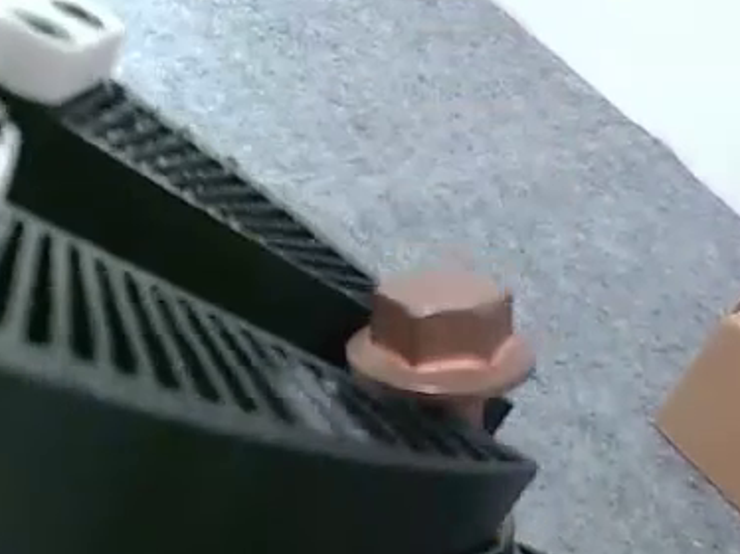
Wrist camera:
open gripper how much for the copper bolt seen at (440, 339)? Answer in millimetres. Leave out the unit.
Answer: 20
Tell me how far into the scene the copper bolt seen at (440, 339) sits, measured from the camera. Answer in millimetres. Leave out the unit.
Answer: 100
